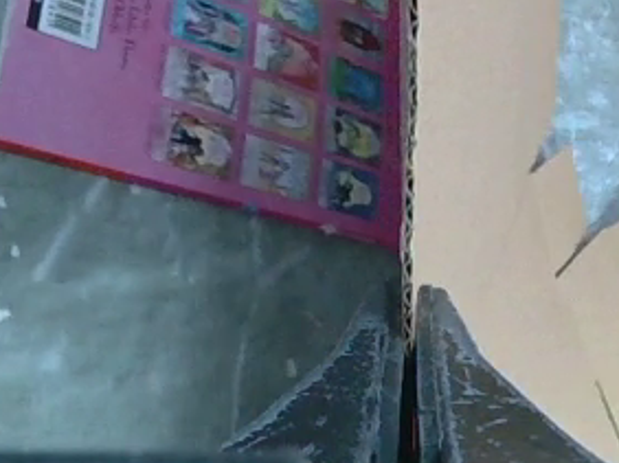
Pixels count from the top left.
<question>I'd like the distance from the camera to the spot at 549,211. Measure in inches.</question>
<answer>17.7 in, roughly.</answer>
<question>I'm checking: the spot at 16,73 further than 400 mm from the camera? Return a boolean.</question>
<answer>false</answer>
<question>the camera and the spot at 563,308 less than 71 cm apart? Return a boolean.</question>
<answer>true</answer>
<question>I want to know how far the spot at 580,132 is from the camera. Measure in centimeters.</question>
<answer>Estimated at 48.8 cm.</answer>
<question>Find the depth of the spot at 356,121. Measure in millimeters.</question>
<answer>The camera is 370 mm from the spot at 356,121.</answer>
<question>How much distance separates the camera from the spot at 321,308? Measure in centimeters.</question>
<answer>The depth is 34.8 cm.</answer>
